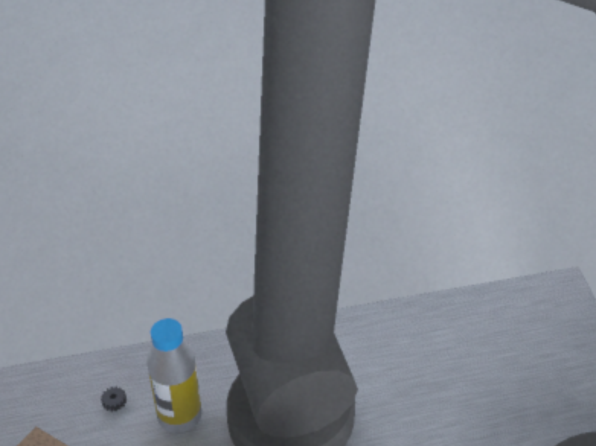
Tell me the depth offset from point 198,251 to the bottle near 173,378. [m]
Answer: Close to -1.35 m.
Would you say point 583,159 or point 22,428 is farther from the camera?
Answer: Point 583,159.
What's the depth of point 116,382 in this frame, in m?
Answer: It's roughly 1.11 m from the lens.
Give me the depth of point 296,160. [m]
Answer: Around 0.76 m.
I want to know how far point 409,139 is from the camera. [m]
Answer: About 2.62 m from the camera.
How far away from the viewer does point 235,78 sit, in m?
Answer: Maybe 2.80 m.
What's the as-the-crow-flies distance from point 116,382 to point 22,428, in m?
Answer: Estimated: 0.10 m.
